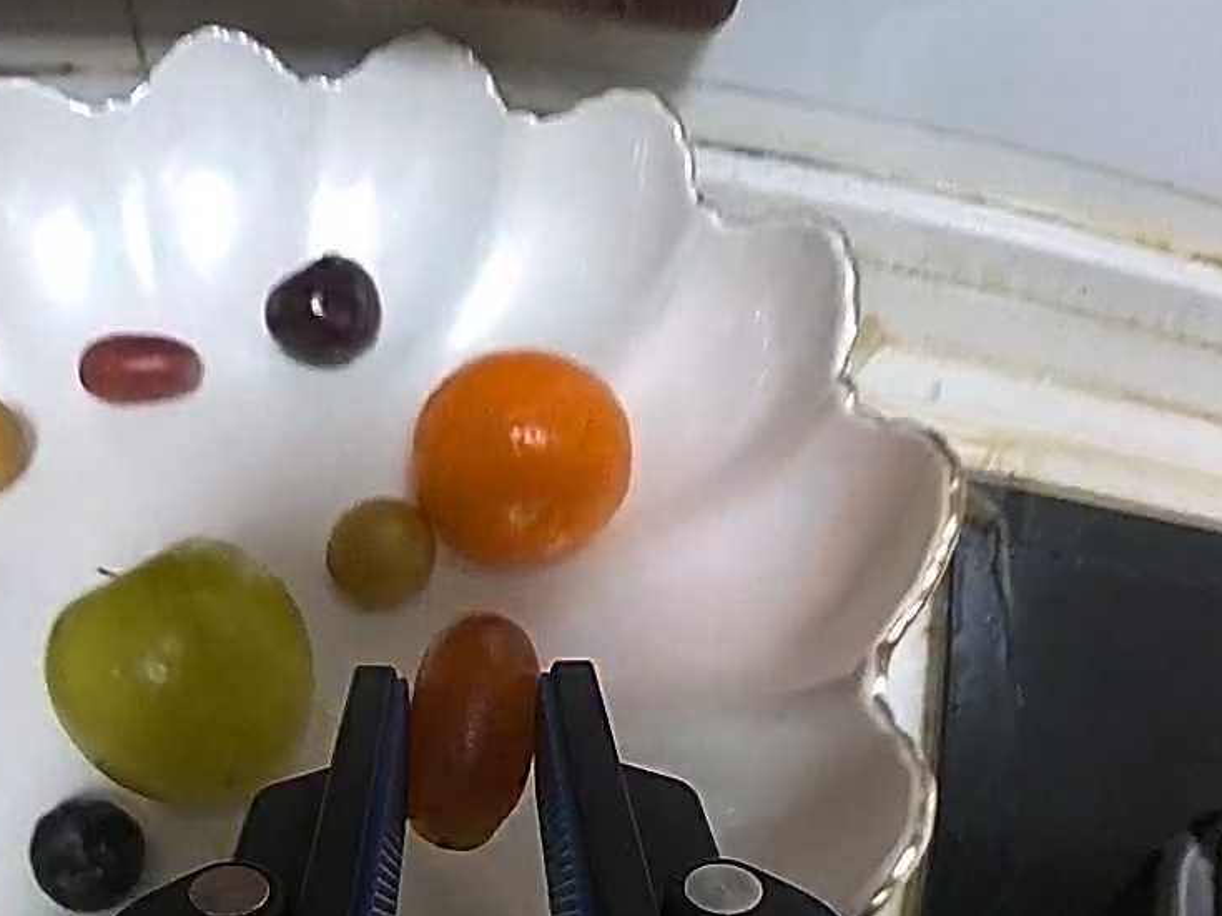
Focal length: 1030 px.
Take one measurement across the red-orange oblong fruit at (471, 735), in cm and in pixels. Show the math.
Actual size ≈ 3.1 cm
Edge pixels: (464, 852), (480, 613)
Apparent size = √((480 − 464)² + (852 − 613)²) = 240 px
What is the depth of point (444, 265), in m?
0.27
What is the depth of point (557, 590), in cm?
21.7
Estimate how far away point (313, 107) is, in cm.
26.9
